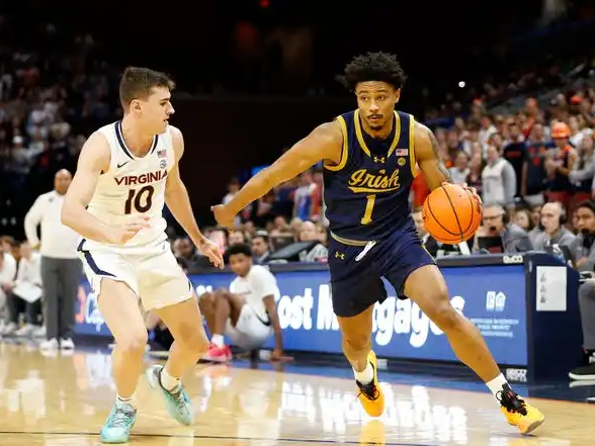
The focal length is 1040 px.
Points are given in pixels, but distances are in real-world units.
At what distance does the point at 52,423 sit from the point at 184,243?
8.67 metres

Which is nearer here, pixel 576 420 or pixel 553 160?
pixel 576 420

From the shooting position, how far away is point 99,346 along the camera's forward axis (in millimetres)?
14130

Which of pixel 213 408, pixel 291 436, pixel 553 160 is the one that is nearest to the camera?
pixel 291 436

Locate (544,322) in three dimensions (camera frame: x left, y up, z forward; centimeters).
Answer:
(-202, -81, 846)

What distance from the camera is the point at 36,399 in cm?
742

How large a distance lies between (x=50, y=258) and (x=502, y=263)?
6.32 meters

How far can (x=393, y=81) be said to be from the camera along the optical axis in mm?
5550

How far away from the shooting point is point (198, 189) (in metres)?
26.5

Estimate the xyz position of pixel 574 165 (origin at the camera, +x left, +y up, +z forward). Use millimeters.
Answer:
(-3520, 734, 13196)

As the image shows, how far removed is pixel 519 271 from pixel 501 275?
0.75 ft

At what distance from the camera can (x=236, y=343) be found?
11.3 meters

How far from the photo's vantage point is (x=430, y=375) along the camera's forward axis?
9131 millimetres

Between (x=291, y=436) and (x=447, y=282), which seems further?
(x=447, y=282)

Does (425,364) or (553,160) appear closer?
(425,364)

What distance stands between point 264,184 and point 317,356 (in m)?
5.51

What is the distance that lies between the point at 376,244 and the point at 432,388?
2.70 metres

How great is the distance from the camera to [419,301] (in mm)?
5471

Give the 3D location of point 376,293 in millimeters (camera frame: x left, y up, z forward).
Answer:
(-442, -394, 5776)

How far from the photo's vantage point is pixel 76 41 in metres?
27.7

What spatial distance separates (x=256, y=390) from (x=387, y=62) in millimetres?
3359

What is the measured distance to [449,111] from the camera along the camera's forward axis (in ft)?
78.6

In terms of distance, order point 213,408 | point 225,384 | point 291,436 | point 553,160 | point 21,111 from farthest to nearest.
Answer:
1. point 21,111
2. point 553,160
3. point 225,384
4. point 213,408
5. point 291,436
